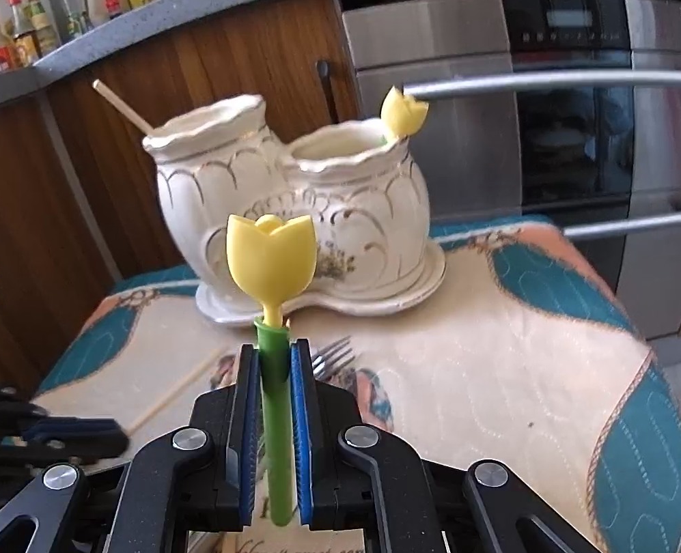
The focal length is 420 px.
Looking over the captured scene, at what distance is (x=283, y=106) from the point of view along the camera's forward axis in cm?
50.1

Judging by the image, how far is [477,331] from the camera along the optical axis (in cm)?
25.6

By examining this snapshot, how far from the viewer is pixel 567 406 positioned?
0.192m

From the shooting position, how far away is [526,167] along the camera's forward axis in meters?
0.523

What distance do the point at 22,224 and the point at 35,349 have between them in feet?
0.600

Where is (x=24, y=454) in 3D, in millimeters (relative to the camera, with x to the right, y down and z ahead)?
(-140, 85, 139)

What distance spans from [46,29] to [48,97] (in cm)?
42.3

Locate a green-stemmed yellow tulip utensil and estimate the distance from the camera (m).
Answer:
(272, 282), 0.111 m

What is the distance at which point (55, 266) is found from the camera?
0.533 metres

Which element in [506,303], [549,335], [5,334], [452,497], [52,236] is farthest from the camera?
[52,236]

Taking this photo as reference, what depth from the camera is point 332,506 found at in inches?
2.72

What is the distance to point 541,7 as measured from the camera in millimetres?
398

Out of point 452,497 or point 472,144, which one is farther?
point 472,144

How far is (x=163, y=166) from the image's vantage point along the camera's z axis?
23.5 cm

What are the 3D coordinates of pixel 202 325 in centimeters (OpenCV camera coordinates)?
(-10.7, 4.0, 31.5)

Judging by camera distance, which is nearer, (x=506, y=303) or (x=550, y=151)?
(x=506, y=303)

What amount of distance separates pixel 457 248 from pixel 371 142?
12.0 centimetres
